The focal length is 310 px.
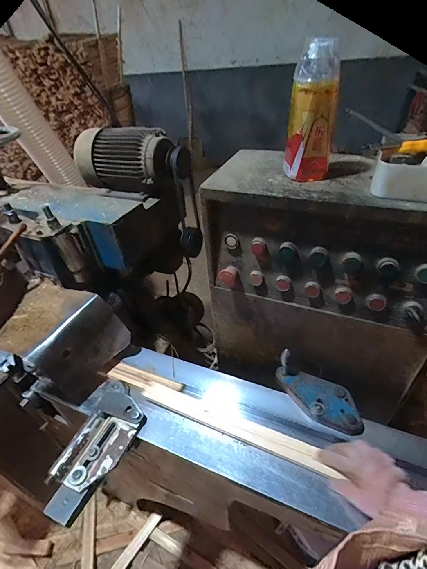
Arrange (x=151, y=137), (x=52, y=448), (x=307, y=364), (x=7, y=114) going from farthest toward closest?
(x=7, y=114) → (x=52, y=448) → (x=151, y=137) → (x=307, y=364)

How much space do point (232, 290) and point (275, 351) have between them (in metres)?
0.194

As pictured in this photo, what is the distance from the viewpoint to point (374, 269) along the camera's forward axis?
19.84 inches

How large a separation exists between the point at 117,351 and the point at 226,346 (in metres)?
0.279

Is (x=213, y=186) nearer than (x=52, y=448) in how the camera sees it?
Yes

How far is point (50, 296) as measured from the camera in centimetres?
75.5

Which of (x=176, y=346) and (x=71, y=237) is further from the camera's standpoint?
(x=176, y=346)

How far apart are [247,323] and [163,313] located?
1.841ft

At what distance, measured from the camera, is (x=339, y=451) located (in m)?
0.555

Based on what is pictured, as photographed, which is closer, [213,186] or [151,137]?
[213,186]

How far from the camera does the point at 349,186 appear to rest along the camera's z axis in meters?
0.486

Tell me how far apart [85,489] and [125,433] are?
11.6cm

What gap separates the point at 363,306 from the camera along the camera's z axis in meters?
0.546

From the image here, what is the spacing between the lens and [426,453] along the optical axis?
1.807 ft

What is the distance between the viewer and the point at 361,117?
19.57 inches

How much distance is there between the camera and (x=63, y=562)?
3.612 feet

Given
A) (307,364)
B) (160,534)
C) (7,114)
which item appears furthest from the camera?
(160,534)

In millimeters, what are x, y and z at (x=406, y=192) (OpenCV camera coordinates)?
(264, -126, 419)

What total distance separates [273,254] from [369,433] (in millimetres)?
390

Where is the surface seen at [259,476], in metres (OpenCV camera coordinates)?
(0.088, 0.362, 0.579)

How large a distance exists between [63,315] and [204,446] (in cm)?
42.2

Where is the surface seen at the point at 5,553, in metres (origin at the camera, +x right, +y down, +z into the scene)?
(-0.761, 0.983, 1.119)

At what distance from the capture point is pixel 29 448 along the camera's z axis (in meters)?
0.868
